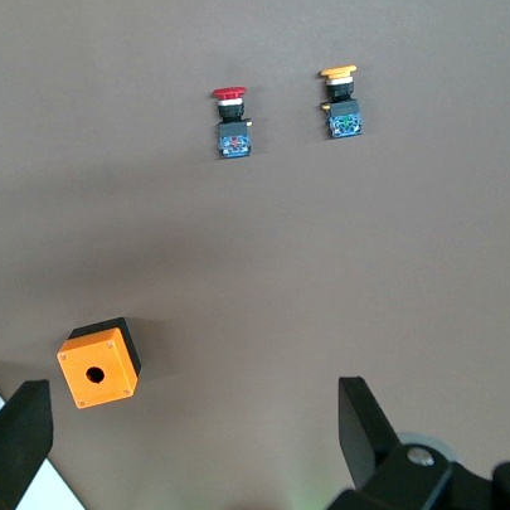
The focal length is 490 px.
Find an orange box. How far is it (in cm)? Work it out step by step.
Location: (100, 362)
Endpoints: (87, 326), (112, 400)
Apparent size = sqrt((112 - 87)^2 + (400 - 326)^2) = 78 px
Actual size: about 9.6 cm
Depth = focal length * actual size / apparent size = 490 * 9.6 / 78 = 60.3 cm
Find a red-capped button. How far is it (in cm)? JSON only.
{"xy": [237, 91], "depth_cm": 53.6}
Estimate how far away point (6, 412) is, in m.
0.127
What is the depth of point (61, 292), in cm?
61.9
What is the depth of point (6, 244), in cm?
60.6
